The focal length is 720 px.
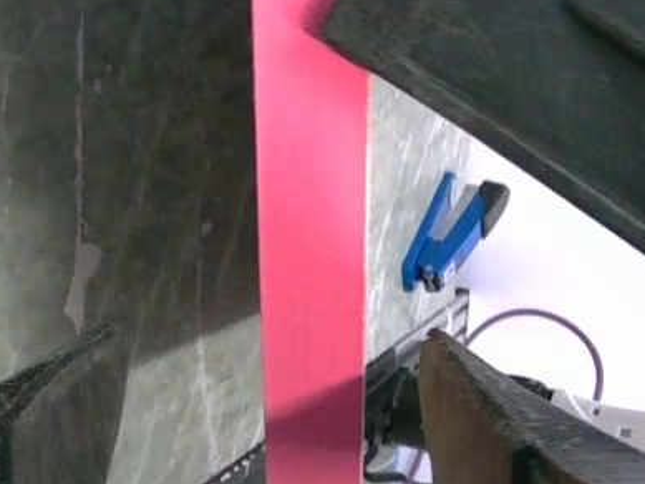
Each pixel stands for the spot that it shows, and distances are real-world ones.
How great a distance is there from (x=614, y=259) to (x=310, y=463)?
2.431ft

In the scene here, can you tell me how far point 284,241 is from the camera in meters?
0.122

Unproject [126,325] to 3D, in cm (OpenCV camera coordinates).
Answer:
(-8.1, 3.5, 29.2)

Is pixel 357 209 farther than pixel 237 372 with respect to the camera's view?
No

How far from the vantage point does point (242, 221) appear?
0.368 metres

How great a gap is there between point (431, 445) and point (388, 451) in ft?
1.638

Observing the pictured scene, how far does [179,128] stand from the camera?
0.308m

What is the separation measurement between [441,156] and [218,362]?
1.310 feet

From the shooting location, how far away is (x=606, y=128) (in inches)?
4.37

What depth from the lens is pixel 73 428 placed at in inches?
4.43

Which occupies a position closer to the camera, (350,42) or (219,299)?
(350,42)

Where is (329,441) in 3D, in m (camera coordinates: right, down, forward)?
(0.001, 0.037, 0.132)

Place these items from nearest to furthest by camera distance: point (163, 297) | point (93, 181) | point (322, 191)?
point (322, 191) → point (93, 181) → point (163, 297)

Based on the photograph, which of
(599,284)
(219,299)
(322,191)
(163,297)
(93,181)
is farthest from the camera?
(599,284)

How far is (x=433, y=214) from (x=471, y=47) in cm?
57.2

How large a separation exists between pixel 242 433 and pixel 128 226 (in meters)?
0.164

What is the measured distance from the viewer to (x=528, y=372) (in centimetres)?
86.1

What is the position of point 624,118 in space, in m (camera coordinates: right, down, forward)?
(0.046, -0.019, 0.110)

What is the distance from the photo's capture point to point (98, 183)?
26.6 centimetres

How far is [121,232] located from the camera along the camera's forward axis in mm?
282

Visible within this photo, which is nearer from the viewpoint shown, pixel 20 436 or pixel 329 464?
pixel 20 436

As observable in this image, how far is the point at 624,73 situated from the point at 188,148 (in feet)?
0.763

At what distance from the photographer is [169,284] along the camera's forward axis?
1.038 ft
